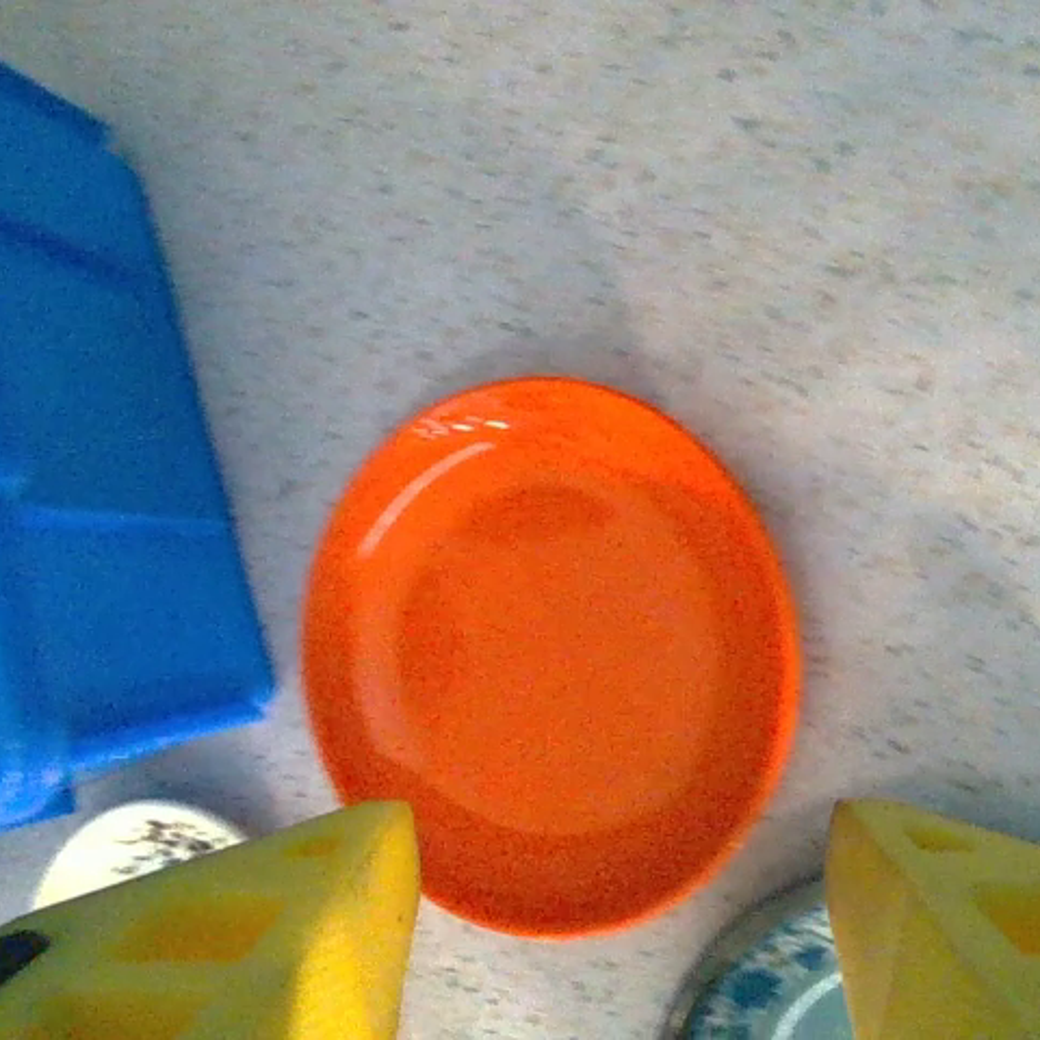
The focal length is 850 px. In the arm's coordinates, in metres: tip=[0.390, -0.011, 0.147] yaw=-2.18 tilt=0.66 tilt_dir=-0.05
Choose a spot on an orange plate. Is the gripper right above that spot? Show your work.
Orange plate: pixel (551, 653)
Spot straight below the gripper: (820, 706)
Gap right in the picture ≈ -0.074 m
Gap up in the picture ≈ 0.013 m
Picture right, in the arm's axes = (cos(yaw), sin(yaw)) = (cos(-2.18), sin(-2.18)) = (-0.572, -0.820)
Picture up, in the arm's axes = (-sin(yaw), cos(yaw)) = (0.820, -0.572)
Move = gap right × picture right + gap up × picture up = -0.074 × (-0.572, -0.820) + 0.013 × (0.820, -0.572) = (0.053, 0.053) m
New position = tip + move = (0.390, -0.011) + (0.053, 0.053) = (0.443, 0.042) m
Distance to move = √(0.053² + 0.053²) = 0.075 m
Lined up (within 0.02 m)? 0.075 ≥ 0.02, so no
